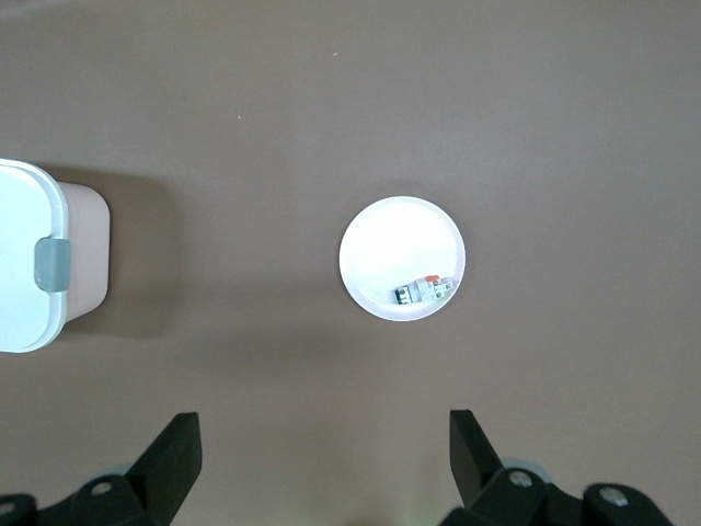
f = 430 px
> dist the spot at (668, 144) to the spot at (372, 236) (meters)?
0.44 meters
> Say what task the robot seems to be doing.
Picking up or placing a small object
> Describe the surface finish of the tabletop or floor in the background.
Smooth, plain and slightly shiny
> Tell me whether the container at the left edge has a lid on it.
Yes, the container has a lid on it.
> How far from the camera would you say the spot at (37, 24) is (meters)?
0.63 meters
